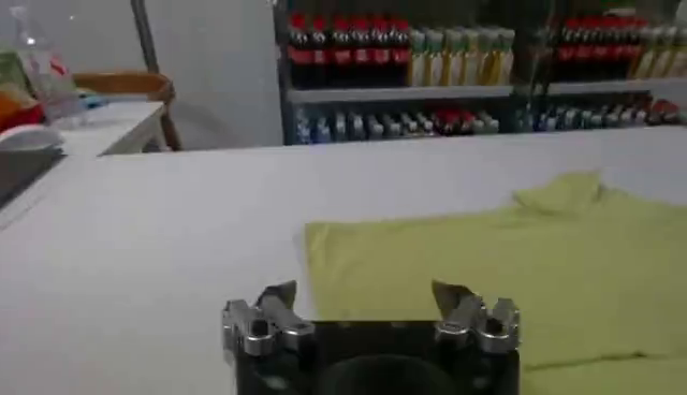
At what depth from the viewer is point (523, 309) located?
1.025ft

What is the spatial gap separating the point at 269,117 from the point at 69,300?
1.673 meters

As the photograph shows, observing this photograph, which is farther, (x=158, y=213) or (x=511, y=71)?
(x=511, y=71)

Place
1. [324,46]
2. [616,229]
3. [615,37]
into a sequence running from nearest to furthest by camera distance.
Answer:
[616,229] < [324,46] < [615,37]

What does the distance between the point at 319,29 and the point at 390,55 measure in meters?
0.272

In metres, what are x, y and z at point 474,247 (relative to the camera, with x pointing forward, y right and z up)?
(0.391, 0.144, -0.050)

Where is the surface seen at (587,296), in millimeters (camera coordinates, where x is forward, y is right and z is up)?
(324, 224, -88)

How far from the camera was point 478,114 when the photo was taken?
1578 millimetres

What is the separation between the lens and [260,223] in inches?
17.07

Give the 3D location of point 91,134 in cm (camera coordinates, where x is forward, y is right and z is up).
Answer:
(71.7, -51.6, 13.7)

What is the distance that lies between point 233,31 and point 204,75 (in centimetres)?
26.3

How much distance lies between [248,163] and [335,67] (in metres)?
0.857

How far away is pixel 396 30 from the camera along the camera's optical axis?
1282 millimetres

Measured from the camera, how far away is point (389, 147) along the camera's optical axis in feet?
2.118

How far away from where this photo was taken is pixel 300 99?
130.5 cm

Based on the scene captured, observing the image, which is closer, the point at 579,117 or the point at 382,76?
the point at 382,76

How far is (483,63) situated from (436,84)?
0.666 feet

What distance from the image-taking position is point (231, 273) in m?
0.355

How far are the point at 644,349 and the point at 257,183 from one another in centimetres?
46.7

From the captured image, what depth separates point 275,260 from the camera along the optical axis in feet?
1.221

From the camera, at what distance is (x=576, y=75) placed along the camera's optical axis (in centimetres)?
146.6

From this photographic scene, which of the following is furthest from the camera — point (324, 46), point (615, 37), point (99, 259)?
point (615, 37)

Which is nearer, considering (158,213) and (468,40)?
(158,213)
